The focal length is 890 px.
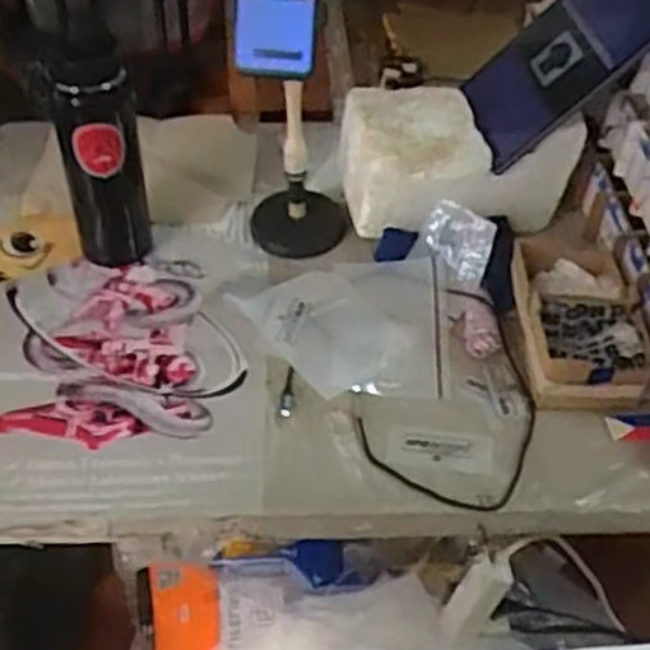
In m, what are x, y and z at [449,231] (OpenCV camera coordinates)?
(0.134, -0.101, 0.962)

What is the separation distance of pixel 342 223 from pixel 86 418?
41.3 cm

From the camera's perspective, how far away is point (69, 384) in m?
0.887

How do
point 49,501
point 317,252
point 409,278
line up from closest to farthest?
point 49,501
point 409,278
point 317,252

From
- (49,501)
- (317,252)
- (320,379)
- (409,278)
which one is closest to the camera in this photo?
(49,501)

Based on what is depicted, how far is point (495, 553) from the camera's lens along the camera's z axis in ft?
2.765

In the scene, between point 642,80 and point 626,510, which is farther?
point 642,80

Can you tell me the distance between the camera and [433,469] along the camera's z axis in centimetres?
82.3

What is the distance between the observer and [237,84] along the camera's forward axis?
192.2 cm

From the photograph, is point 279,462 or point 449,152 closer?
point 279,462

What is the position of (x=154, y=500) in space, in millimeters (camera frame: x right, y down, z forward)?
(-148, 153, 785)

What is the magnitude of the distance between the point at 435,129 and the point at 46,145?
428 mm

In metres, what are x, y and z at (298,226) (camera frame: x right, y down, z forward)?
(-0.031, -0.119, 1.080)

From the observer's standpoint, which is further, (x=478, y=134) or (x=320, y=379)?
(x=478, y=134)

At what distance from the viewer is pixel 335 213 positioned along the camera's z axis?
111.8 centimetres

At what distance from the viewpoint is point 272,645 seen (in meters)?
0.985

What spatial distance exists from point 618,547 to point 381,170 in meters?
0.798

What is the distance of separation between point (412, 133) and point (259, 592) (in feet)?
1.735

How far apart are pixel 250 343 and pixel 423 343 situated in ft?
0.588

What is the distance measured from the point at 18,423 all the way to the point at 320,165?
0.523 metres

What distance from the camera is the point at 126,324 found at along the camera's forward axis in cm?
95.4

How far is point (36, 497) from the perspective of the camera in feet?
2.582

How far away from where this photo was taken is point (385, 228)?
3.373 feet
